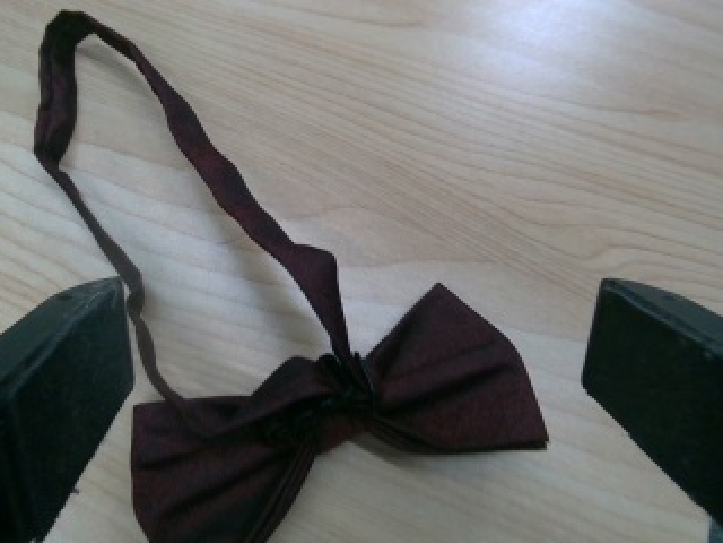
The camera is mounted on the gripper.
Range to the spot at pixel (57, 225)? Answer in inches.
6.7
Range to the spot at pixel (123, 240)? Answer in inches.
6.7
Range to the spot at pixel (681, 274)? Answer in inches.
7.6
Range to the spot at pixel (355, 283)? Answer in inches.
6.9
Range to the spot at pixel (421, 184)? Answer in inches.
7.6
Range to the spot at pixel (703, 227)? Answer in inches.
7.9
